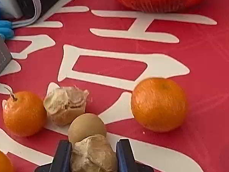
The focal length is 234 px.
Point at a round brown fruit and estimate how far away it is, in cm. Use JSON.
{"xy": [87, 127], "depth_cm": 14.7}
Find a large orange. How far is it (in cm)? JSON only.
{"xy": [159, 104], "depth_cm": 13.4}
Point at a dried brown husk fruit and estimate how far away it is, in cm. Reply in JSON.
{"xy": [94, 165], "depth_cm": 10.2}
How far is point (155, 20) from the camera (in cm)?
24.0
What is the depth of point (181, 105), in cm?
13.7
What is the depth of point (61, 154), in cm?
10.3
